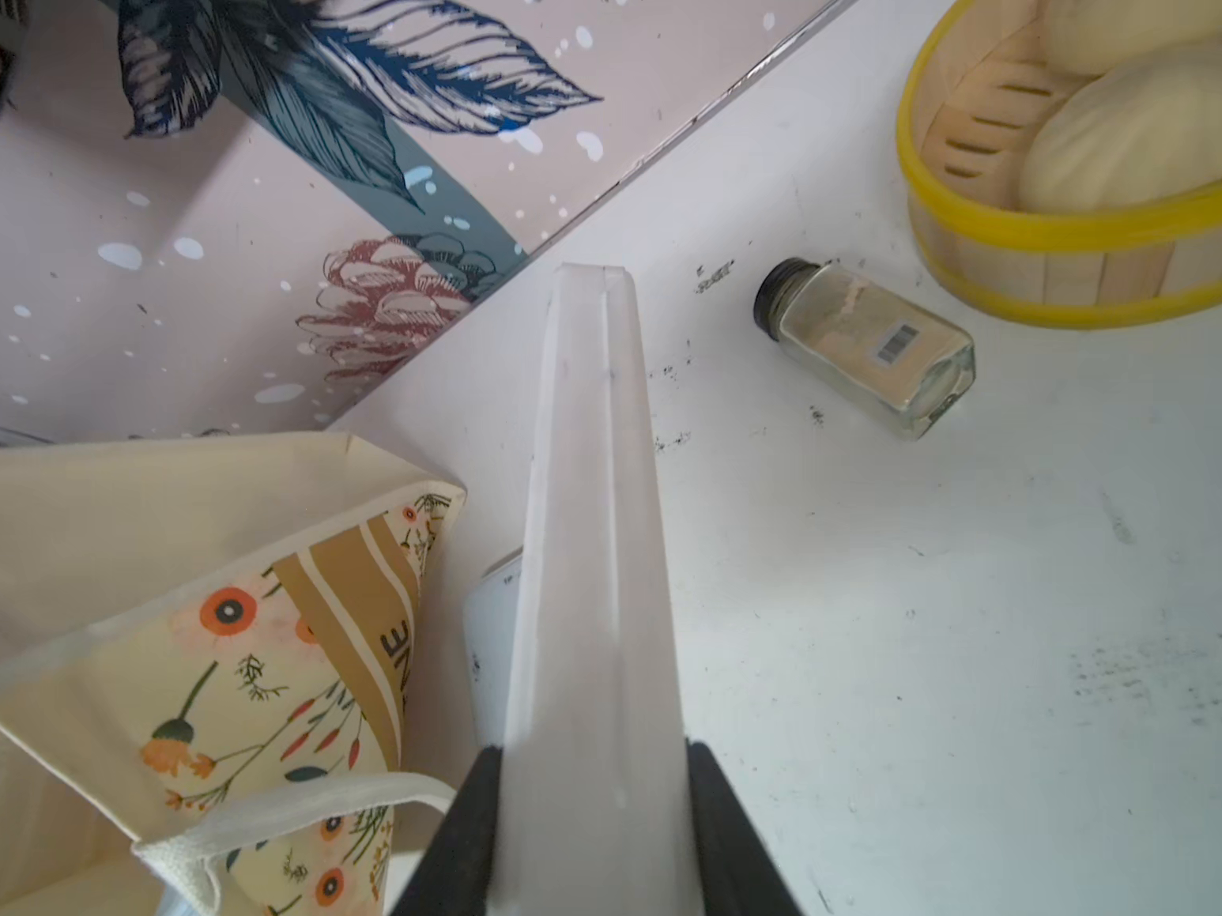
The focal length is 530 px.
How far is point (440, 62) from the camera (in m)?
0.421
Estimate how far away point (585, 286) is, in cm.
17.2
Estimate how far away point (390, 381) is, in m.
0.613
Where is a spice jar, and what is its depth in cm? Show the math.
Location: (865, 344)
Edge pixels: (768, 275), (958, 399)
Size in pixels = √((958 - 768)² + (399 - 275)²) = 227 px
Real size ≈ 11.2 cm
Depth = focal length · real size / size in pixels = 530 · 11.2 / 227 = 26.1 cm
